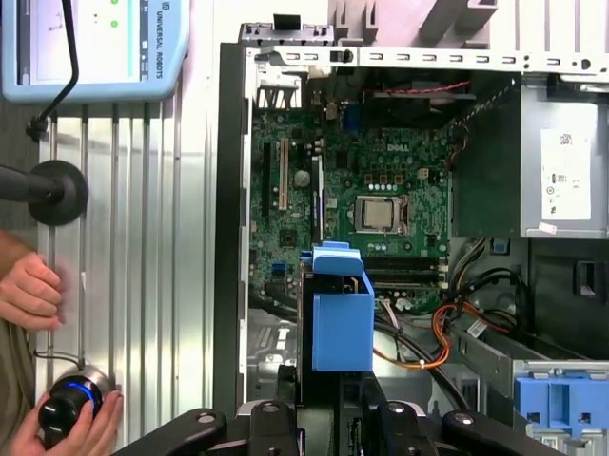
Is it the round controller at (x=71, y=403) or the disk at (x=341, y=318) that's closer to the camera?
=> The disk.
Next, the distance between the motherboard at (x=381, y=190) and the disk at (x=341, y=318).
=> 14.0 inches.
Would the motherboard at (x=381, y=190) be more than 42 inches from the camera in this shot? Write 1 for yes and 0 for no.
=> 0
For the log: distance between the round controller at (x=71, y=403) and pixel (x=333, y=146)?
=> 16.8 inches.
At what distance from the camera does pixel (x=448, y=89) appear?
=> 12.6 inches.
